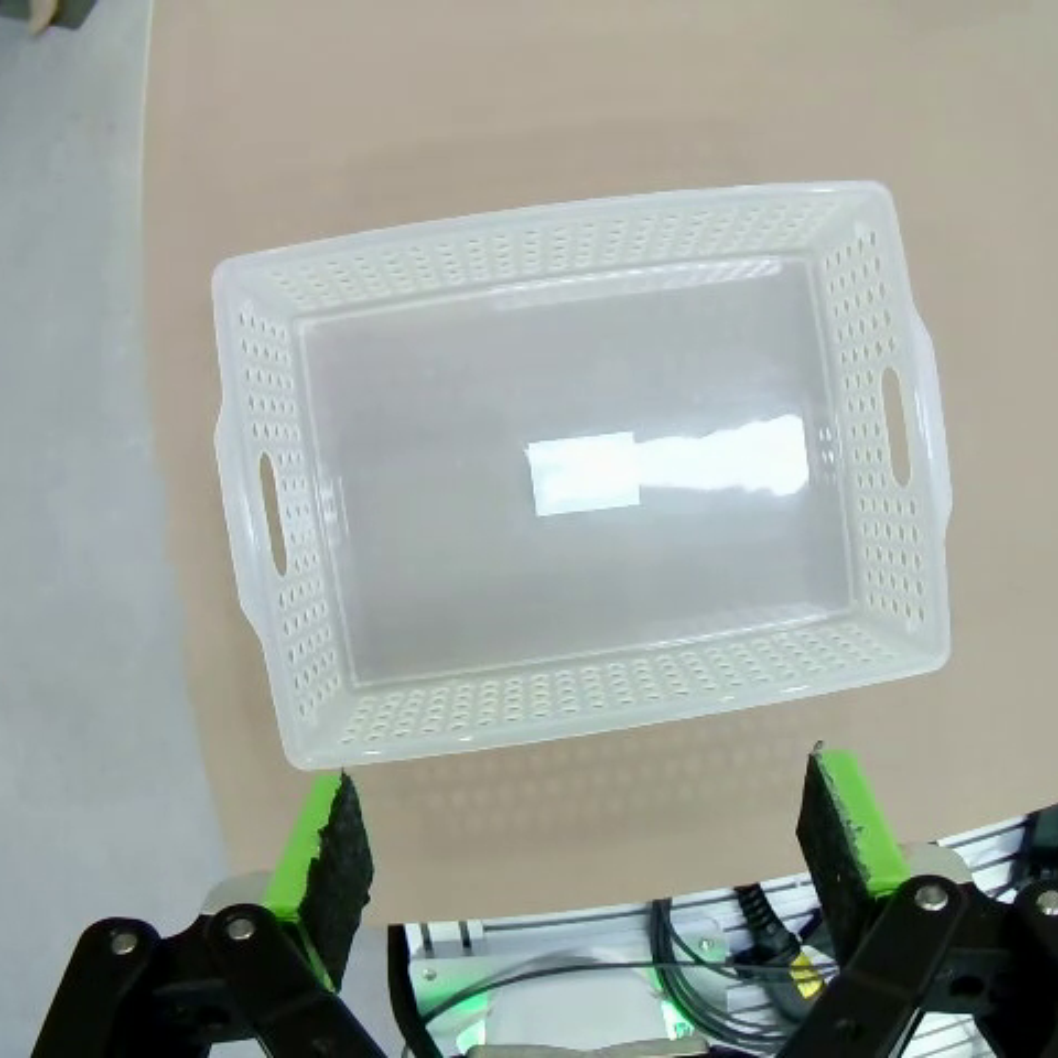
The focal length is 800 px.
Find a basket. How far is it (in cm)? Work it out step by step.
Pixel: (560, 225)
Edges: (546, 208), (623, 727)
Span in the image = √((623 - 546)² + (727 - 208)²) = 525 px
Actual span ≈ 21.3 cm
Depth = focal length · actual span / span in the image = 800 · 21.3 / 525 = 32.5 cm
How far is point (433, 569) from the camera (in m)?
0.384
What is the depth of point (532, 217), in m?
0.302
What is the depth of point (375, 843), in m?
0.394
